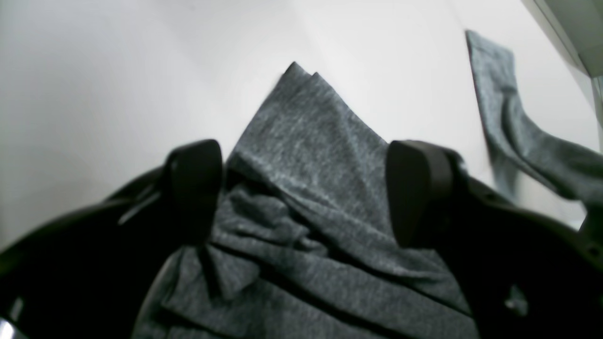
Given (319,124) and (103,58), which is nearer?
(103,58)

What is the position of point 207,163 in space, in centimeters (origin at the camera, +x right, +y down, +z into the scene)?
(-3.5, -0.3, 9.2)

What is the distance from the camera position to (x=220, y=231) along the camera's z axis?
149 millimetres

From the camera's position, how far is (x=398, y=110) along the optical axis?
0.24m

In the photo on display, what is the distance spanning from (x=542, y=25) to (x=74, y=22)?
68.2cm

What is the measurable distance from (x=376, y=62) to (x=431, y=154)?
0.646 feet

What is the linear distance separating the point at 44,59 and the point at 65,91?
0.02 metres

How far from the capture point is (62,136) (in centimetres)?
12.9

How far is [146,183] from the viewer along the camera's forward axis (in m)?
0.07

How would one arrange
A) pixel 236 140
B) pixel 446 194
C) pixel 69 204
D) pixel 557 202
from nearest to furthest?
pixel 446 194 → pixel 69 204 → pixel 236 140 → pixel 557 202

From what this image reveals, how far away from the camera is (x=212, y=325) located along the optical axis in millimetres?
137

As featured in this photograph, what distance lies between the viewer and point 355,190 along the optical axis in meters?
0.20

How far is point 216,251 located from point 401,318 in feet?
0.48

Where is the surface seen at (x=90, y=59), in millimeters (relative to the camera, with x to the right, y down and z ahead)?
(-121, -64, 142)

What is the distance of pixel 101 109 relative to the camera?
0.456 ft

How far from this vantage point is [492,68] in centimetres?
34.2

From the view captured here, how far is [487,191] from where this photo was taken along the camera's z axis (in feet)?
0.23

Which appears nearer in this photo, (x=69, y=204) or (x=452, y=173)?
(x=452, y=173)

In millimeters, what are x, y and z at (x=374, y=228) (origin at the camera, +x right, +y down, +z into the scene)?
(52, 43, 197)

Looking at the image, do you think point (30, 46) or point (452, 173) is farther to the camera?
point (30, 46)

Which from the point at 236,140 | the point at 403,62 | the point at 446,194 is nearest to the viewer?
the point at 446,194

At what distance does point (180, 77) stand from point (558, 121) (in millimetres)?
564

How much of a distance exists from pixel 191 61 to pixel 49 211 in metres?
0.11
